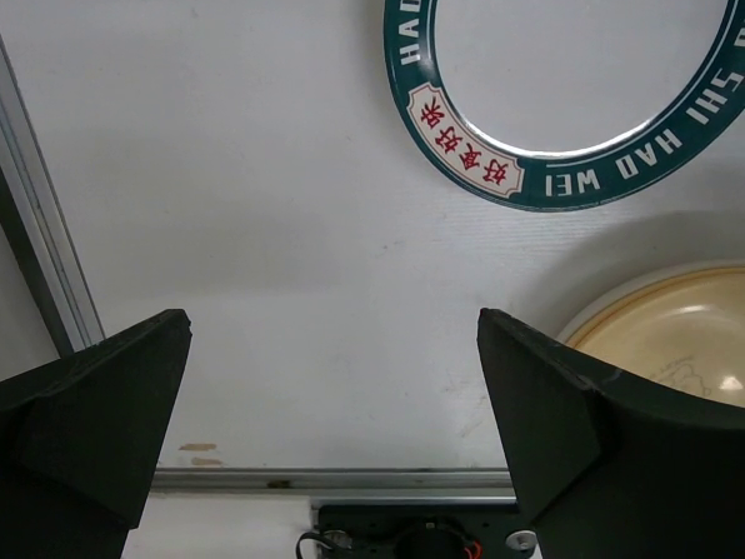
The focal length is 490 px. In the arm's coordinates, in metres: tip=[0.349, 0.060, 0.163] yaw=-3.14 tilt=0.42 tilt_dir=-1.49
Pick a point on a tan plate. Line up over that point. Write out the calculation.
Tan plate: at (674, 333)
Spot straight below the gripper: (346, 177)
Error right in the picture ~ 0.216 m
Error up in the picture ~ -0.104 m
Picture right, in the arm's axes = (cos(yaw), sin(yaw)) = (cos(-3.14), sin(-3.14)) = (-1.000, -0.002)
Picture up, in the arm's axes = (-sin(yaw), cos(yaw)) = (0.002, -1.000)
Move = error right * picture right + error up * picture up = 0.216 * (-1.000, -0.002) + (-0.104) * (0.002, -1.000) = (-0.216, 0.104) m
Goal = tip + move = (0.349, 0.060) + (-0.216, 0.104) = (0.133, 0.164) m
Distance to move = sqrt((-0.216)**2 + 0.104**2) = 0.240 m
Lined up before moving (within 0.02 m)? 0.240 >= 0.02, so no
